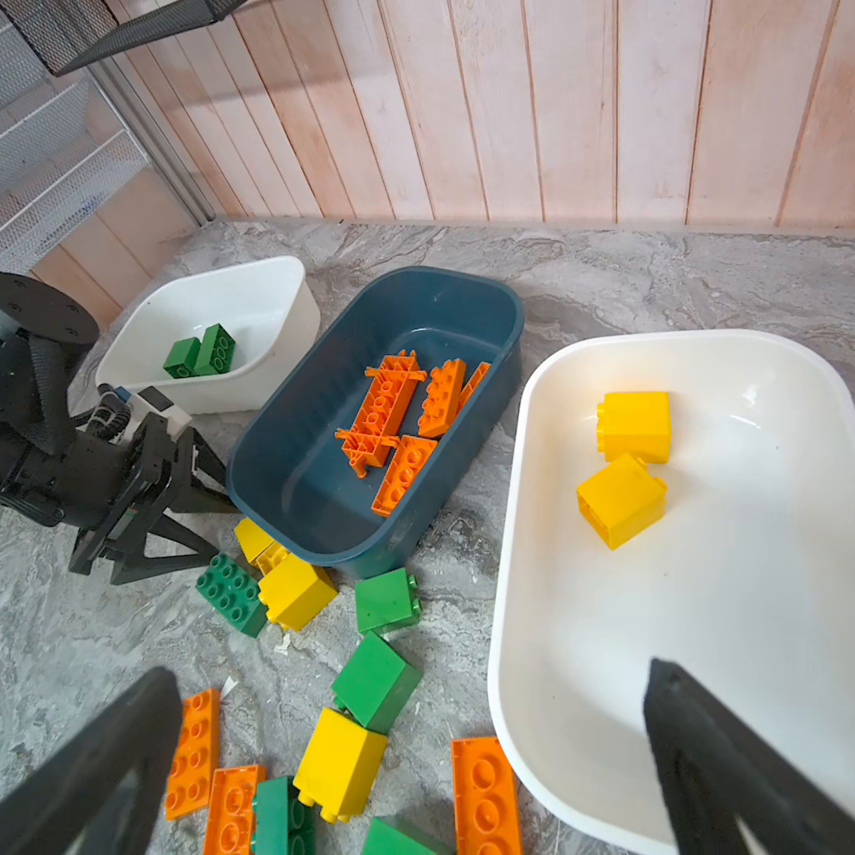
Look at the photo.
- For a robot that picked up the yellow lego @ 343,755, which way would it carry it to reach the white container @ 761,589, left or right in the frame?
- Right
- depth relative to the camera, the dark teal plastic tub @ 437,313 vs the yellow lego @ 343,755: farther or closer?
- Farther
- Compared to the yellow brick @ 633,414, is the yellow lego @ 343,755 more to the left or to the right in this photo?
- Left
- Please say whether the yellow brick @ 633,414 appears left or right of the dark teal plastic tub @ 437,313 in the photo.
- Right
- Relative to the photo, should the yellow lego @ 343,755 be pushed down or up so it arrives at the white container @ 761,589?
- Up
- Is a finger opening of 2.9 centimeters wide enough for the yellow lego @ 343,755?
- No
